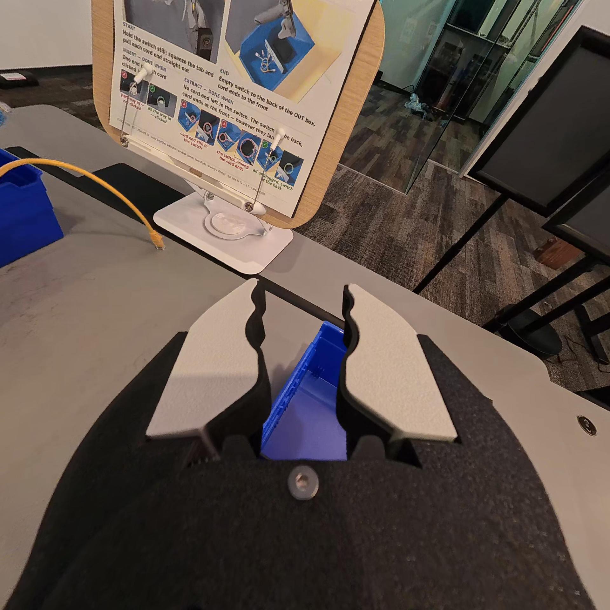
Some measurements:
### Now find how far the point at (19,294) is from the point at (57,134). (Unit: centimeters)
43.1 centimeters

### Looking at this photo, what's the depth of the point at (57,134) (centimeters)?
53.5 centimeters

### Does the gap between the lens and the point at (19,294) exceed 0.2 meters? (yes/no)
yes

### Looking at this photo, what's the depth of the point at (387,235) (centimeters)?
197.5 centimeters

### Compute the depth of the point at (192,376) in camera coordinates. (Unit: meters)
0.074 meters

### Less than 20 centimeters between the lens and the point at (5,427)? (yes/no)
no

